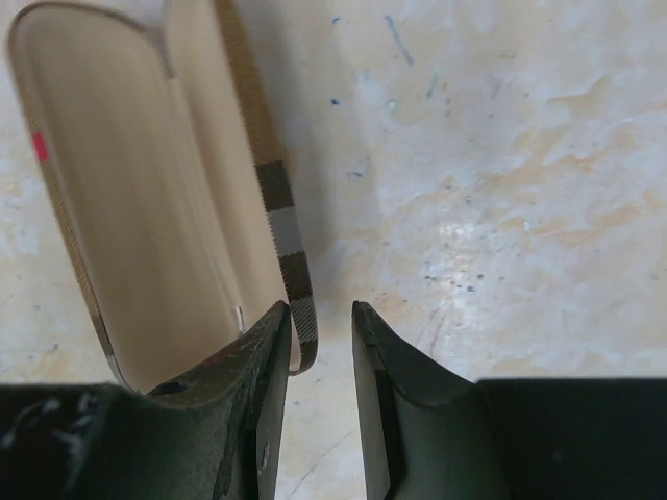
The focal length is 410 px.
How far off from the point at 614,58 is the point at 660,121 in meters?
0.035

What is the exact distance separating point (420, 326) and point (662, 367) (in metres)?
0.121

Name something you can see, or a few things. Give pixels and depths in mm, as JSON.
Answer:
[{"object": "open case", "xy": [136, 208], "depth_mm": 181}]

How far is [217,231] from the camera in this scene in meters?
0.189

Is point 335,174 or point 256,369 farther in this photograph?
point 335,174

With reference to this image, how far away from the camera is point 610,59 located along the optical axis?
17.9 cm

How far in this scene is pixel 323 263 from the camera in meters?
0.198

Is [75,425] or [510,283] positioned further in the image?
[510,283]

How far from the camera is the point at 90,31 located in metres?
0.177

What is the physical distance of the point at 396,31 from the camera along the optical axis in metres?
0.181

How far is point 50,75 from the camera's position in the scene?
0.175 m

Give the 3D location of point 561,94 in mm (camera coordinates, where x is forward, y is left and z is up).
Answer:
(182, -102, 72)

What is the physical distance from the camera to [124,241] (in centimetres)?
17.9

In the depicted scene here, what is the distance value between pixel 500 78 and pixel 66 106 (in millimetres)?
192

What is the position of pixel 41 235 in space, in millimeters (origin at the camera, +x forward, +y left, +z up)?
(202, 146, 9)

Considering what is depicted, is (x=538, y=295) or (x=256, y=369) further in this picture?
(x=538, y=295)

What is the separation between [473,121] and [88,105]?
0.171m

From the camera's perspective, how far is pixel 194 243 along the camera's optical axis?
0.620ft
